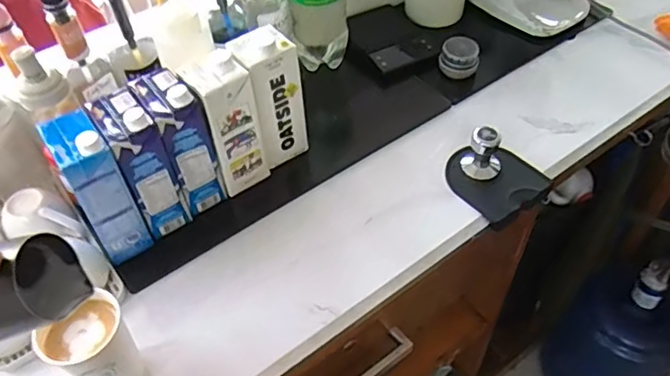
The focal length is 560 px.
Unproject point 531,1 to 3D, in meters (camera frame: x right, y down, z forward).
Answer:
(0.372, -0.352, 1.063)

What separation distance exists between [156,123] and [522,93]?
75.2 centimetres

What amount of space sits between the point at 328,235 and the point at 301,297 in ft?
0.341

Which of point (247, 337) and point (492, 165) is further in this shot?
point (492, 165)

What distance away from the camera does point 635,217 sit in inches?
47.67

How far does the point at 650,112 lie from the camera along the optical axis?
0.936 meters

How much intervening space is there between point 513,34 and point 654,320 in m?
0.668

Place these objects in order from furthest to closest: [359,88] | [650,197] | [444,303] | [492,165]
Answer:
[650,197] → [359,88] → [444,303] → [492,165]

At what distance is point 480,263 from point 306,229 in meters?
0.309

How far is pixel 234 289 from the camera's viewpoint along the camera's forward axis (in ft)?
2.503

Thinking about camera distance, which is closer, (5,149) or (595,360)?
(5,149)

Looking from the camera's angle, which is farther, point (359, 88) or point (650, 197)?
point (650, 197)

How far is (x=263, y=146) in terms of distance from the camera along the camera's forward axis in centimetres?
82.8

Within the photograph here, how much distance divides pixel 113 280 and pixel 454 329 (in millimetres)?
656

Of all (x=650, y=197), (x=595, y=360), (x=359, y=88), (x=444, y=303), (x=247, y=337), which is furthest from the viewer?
(x=595, y=360)

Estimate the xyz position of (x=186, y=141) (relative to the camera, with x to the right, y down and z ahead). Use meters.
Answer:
(-0.194, -0.060, 0.732)

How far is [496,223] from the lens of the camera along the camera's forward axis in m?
0.801

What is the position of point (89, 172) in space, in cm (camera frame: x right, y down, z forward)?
(-28.5, -1.8, 65.2)

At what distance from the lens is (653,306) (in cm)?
116.0

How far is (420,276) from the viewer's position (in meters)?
0.770

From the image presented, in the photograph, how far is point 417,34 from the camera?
3.707 feet

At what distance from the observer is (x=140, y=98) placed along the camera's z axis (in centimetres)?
69.9

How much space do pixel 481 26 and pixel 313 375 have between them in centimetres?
76.2
